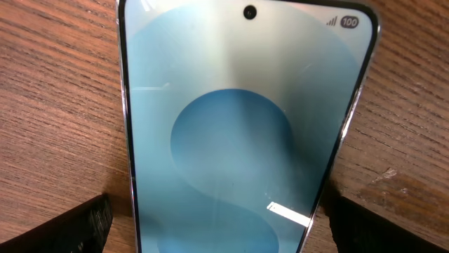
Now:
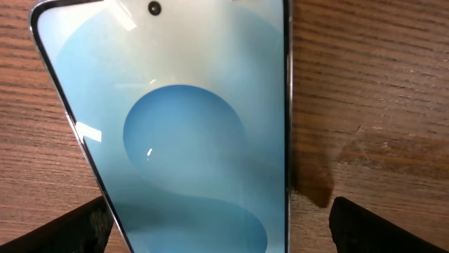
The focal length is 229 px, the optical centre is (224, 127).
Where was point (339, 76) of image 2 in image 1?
[386, 119]
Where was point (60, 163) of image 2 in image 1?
[89, 136]
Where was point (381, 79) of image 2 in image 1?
[421, 131]
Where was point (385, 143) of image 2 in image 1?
[405, 189]
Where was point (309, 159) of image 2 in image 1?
[333, 188]
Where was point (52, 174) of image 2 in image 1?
[77, 145]
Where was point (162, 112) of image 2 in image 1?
[221, 112]
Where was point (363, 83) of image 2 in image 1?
[404, 130]
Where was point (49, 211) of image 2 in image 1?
[59, 181]
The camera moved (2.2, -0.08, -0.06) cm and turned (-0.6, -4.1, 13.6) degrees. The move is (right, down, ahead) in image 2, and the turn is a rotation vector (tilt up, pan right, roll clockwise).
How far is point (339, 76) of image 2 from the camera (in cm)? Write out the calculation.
In image 1: (386, 119)
Lens distortion: small
Without the rotation = (386, 119) rotated by (0.6, 4.1, -13.6) degrees = (405, 74)
Parallax in x = 405 - 339 = 66 px
Pixels from centre = 405 - 224 = 181 px
Depth = (focal length × move right - pixels from centre × move ahead) / parallax = (229 × 2.2 - 181 × (-0.06)) / 66 = (503.8 - (-10.86)) / 66 = 514.66 / 66 = 7.8 cm
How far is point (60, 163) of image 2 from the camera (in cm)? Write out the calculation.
In image 1: (89, 136)
Lens distortion: small
Without the rotation = (89, 136) rotated by (0.6, 4.1, -13.6) degrees = (116, 162)
Parallax in x = 116 - 60 = 56 px
Pixels from centre = 116 - 224 = -108 px
Depth = (focal length × move right - pixels from centre × move ahead) / parallax = (229 × 2.2 - (-108) × (-0.06)) / 56 = (503.8 - 6.48) / 56 = 497.32 / 56 = 8.9 cm
